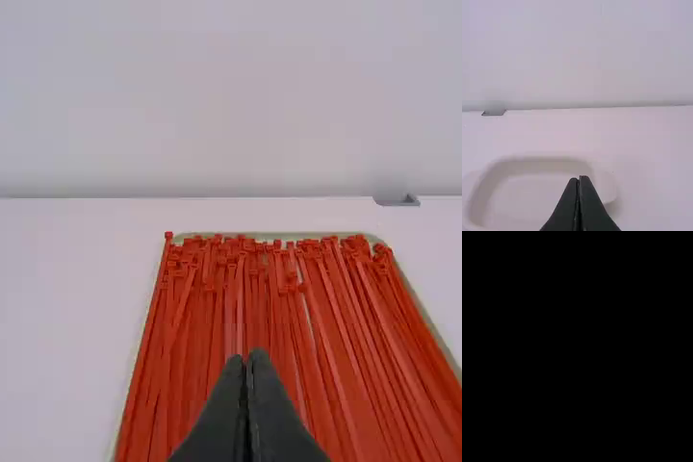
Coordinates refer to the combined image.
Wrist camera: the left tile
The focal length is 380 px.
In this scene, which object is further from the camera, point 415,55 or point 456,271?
point 415,55

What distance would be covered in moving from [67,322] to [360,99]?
17.98 inches

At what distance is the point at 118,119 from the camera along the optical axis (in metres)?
0.528

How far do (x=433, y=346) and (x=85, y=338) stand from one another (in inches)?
11.90

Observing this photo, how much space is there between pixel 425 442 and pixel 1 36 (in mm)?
607

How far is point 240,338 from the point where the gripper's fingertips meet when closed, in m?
0.239

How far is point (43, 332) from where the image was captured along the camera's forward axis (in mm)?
340

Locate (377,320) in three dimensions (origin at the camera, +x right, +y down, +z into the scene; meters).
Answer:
(0.136, 0.083, 0.342)

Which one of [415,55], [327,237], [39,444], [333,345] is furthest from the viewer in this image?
[415,55]

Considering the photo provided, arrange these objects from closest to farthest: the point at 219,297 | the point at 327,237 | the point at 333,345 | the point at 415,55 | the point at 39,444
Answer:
the point at 39,444 → the point at 333,345 → the point at 219,297 → the point at 327,237 → the point at 415,55

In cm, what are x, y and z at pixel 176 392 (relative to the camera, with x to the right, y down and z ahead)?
(-4.1, 12.2, 28.3)

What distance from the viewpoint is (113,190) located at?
1.915 feet

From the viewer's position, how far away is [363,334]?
1.082 feet

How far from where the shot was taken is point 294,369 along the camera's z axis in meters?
0.299

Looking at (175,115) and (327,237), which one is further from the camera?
(175,115)

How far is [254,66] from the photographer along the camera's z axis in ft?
1.615

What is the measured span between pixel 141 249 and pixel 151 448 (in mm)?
240

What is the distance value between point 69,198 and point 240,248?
0.308 m

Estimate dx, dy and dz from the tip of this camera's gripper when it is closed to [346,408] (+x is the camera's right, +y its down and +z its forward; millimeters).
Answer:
(81, 95, 176)

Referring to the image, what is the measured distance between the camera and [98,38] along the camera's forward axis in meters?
0.474

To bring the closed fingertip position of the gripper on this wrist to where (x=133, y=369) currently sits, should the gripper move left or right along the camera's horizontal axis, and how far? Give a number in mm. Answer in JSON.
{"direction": "left", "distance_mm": 83}

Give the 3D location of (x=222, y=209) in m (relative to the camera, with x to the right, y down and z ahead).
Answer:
(-0.011, -0.031, 0.535)

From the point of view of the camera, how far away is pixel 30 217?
0.512 metres

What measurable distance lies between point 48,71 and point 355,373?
505mm

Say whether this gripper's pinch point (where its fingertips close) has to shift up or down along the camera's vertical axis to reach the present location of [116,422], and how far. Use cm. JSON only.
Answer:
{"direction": "down", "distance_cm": 10.1}

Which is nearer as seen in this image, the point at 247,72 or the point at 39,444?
the point at 39,444

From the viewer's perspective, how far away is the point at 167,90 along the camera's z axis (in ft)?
1.665
